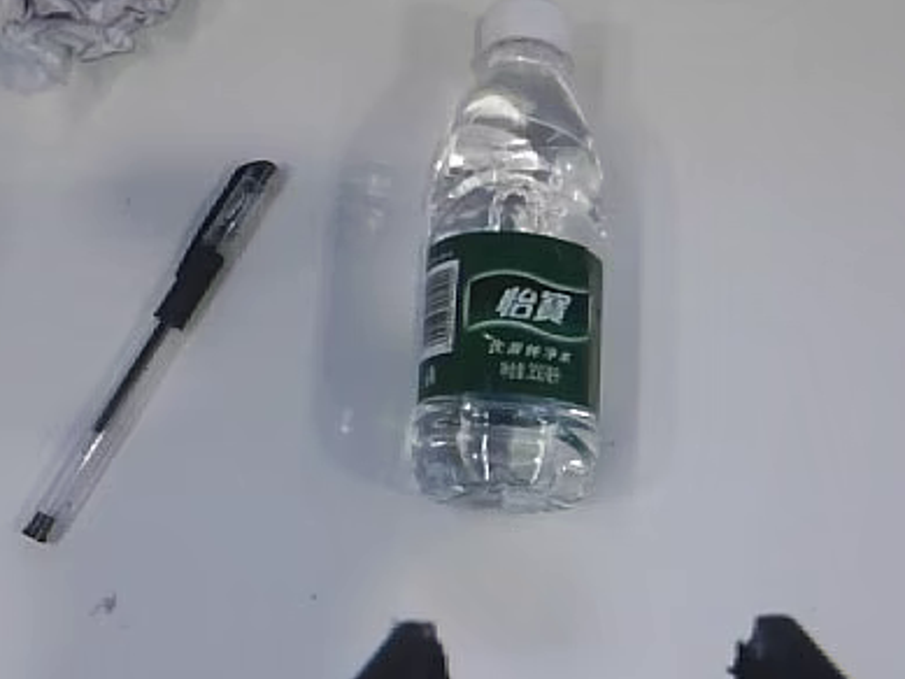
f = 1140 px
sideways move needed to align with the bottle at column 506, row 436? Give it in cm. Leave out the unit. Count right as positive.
-2.2
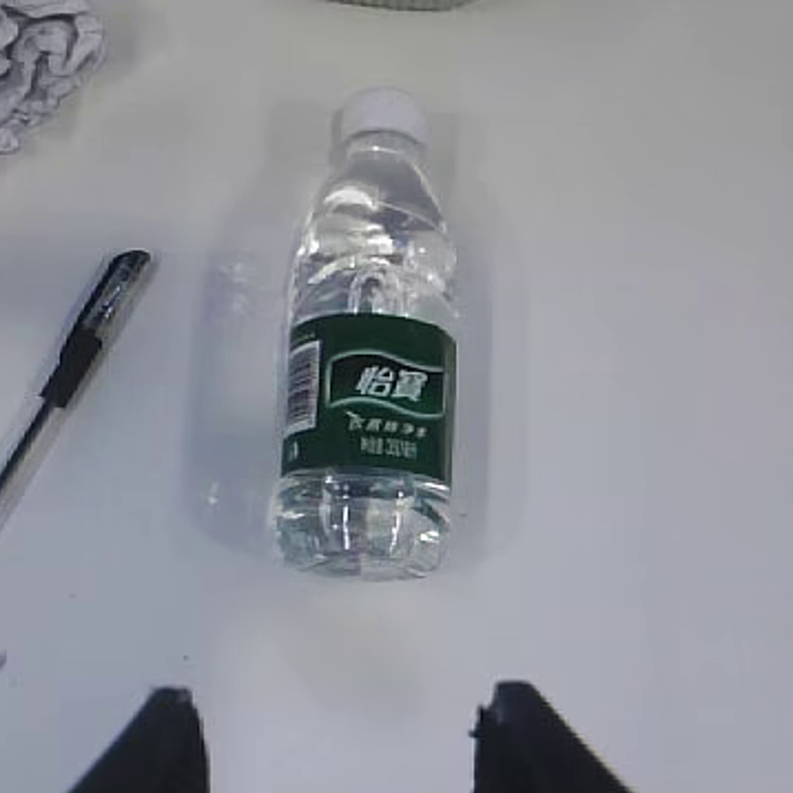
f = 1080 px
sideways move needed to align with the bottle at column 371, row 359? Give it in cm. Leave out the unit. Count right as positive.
+1.5
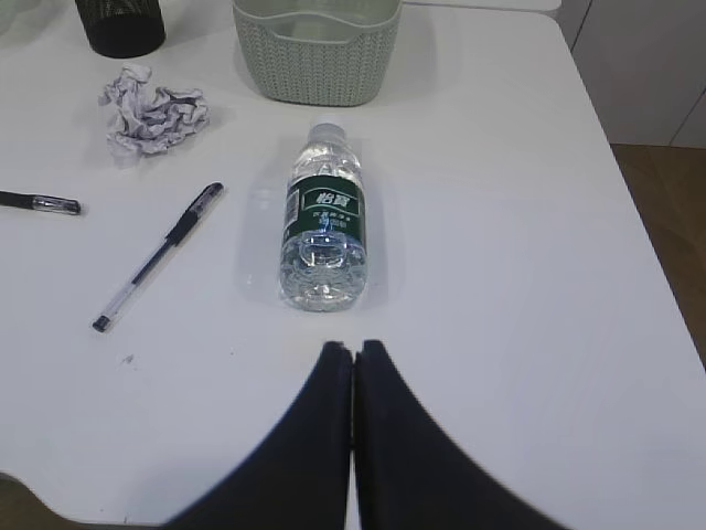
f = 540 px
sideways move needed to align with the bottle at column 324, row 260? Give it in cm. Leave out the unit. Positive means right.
-1.3
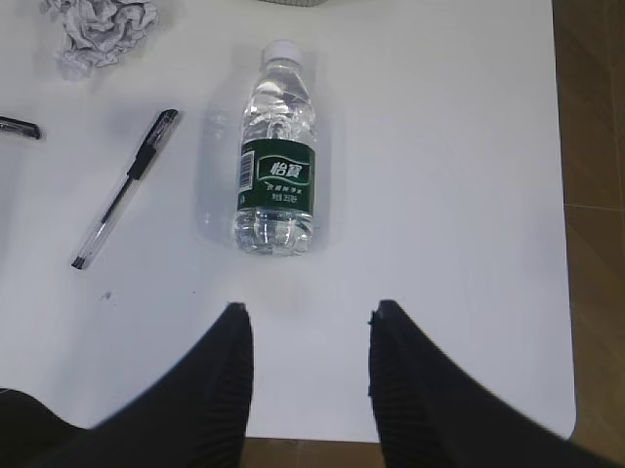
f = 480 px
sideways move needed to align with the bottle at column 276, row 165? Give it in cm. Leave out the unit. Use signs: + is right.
-2.0
